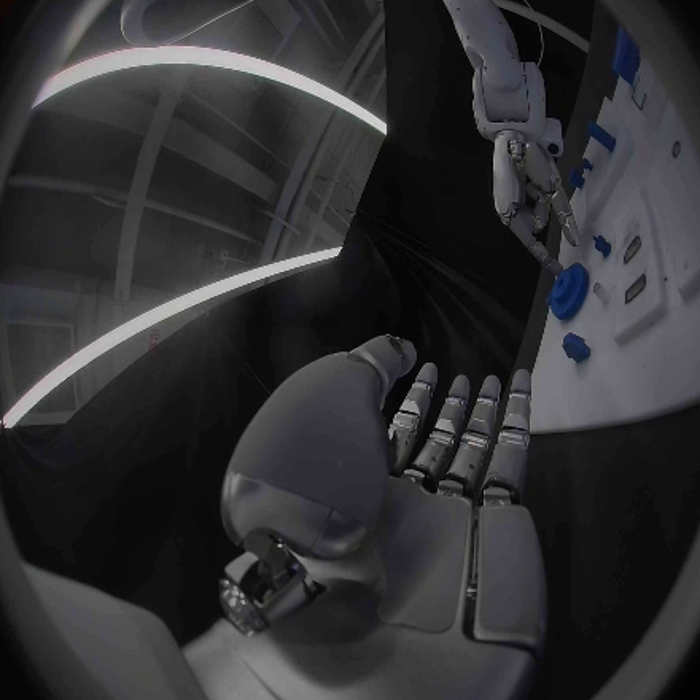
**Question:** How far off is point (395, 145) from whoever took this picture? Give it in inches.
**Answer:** 51 in.

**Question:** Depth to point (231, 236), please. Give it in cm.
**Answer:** 220 cm.

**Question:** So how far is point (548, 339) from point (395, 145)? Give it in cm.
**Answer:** 164 cm.

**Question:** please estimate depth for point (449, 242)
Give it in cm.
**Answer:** 113 cm.

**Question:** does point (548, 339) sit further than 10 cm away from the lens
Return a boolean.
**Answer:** True

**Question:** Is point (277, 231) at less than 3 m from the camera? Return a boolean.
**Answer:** True

